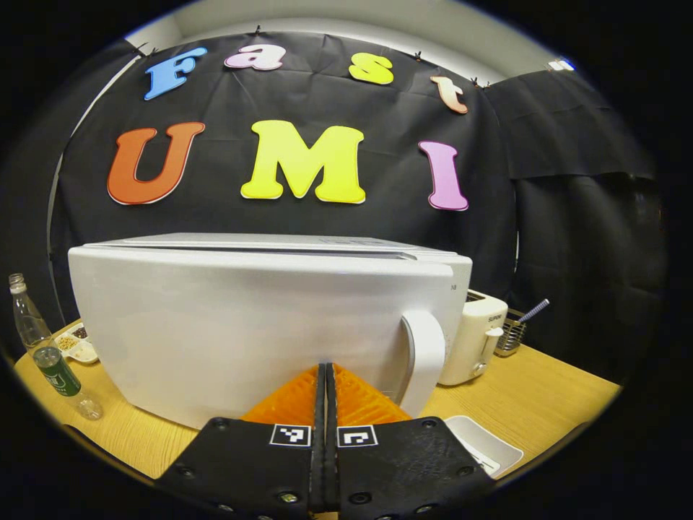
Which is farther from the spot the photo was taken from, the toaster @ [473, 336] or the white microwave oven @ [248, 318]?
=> the toaster
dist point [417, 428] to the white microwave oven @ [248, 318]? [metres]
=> 0.116 m
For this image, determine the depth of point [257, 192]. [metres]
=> 0.535 m
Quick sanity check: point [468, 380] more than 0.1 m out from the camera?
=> yes
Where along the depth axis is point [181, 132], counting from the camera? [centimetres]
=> 43.6 cm
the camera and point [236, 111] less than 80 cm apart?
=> yes
